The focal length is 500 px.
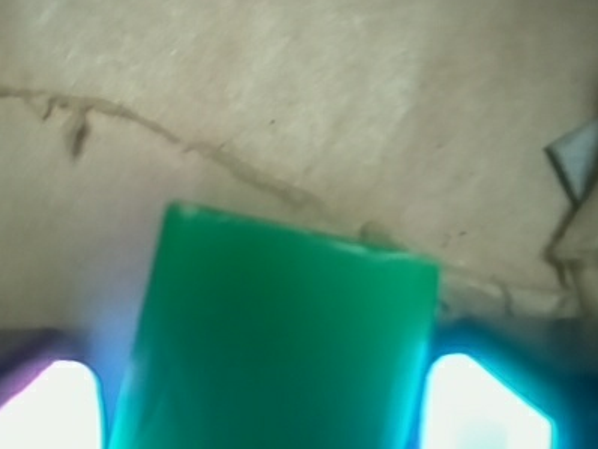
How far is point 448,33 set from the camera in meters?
0.064

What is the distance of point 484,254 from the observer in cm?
6.5

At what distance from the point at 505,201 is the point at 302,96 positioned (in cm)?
2.9

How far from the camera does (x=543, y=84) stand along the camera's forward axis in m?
0.066

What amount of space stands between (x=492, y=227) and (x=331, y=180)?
0.070 ft

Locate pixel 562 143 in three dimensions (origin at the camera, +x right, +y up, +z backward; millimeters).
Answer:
(34, 10, -66)

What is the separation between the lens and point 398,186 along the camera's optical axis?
0.064 m

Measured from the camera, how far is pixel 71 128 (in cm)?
5.8

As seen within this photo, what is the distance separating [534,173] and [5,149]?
0.067 metres

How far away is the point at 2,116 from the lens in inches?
2.23

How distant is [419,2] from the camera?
0.063 metres

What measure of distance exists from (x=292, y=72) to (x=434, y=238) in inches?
1.08

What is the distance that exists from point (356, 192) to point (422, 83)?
0.054 ft

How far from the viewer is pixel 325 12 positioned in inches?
2.43

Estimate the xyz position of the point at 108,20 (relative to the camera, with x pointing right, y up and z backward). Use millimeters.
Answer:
(-24, 26, -58)

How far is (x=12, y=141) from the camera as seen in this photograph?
0.057 m

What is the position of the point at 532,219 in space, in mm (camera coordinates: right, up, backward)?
(30, 1, -66)

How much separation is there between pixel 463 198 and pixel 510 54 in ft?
0.065
